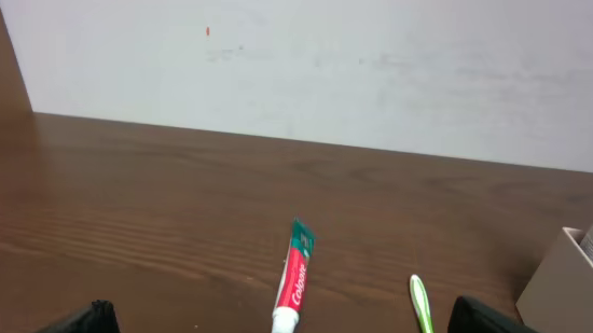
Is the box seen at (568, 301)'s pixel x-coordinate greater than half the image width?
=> Yes.
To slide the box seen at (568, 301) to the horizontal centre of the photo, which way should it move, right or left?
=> Left.
